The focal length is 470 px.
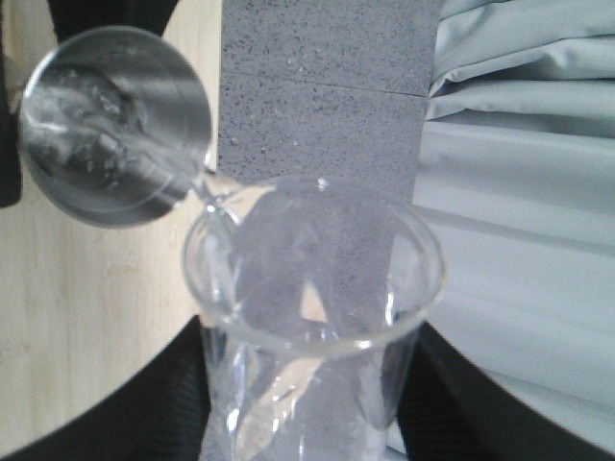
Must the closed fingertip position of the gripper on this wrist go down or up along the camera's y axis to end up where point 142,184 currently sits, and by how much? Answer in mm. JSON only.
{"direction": "up", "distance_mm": 41}

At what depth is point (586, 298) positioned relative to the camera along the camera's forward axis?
500 millimetres

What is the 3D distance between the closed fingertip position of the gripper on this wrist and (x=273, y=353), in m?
0.032

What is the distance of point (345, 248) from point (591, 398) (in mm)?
502

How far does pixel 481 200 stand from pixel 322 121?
24.6cm

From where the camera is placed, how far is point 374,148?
0.488 m

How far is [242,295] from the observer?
0.120 metres

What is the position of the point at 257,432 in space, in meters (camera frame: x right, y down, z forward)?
(-0.011, 0.044, 0.099)

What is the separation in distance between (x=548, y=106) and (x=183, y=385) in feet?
1.561

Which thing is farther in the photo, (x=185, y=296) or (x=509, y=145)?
(x=509, y=145)

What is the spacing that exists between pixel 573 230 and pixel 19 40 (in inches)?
19.99

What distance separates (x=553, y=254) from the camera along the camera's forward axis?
0.520 m

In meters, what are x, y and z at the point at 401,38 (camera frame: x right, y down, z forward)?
(0.091, -0.184, 0.480)

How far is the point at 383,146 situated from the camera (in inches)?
19.69

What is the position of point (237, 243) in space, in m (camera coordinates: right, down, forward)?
(-0.019, 0.006, 0.123)

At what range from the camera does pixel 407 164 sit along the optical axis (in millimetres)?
552

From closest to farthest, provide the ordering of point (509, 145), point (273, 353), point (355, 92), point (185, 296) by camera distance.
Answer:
point (273, 353)
point (185, 296)
point (355, 92)
point (509, 145)

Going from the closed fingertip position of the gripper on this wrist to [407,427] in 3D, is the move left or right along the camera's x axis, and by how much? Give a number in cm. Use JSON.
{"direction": "right", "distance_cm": 2.0}

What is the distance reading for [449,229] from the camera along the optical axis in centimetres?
59.0

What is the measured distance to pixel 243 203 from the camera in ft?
0.406

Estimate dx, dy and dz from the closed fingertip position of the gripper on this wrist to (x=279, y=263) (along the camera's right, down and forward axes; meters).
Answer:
(-0.009, -0.020, 0.006)

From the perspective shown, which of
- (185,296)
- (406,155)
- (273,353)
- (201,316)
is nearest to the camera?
(273,353)

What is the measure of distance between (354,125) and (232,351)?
375 millimetres

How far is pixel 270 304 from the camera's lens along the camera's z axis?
11.9 centimetres

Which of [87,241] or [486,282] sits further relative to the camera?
[486,282]

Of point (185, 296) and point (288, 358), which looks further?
point (185, 296)
